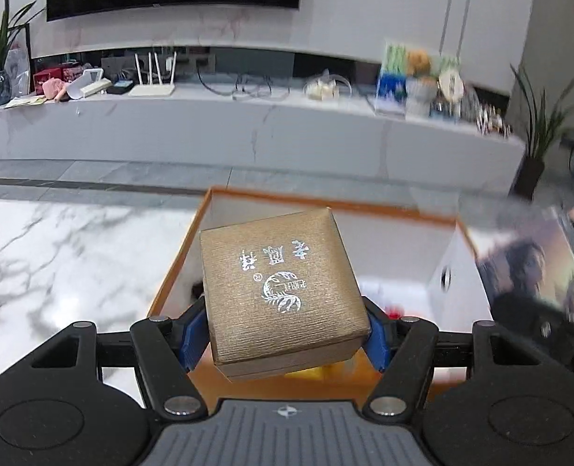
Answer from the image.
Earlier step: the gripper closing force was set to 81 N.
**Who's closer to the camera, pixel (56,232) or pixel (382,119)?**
Pixel (56,232) sits closer.

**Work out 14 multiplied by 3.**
42

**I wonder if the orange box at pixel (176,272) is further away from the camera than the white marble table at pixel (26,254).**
No

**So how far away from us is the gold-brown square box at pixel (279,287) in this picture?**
About 12.0 cm.

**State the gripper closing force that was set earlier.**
81 N

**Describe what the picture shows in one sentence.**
A black gripper holds a brown box with light decorative markings in front of an open box with a white interior, on a white marble-patterned surface.

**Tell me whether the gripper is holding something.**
Yes, it is.

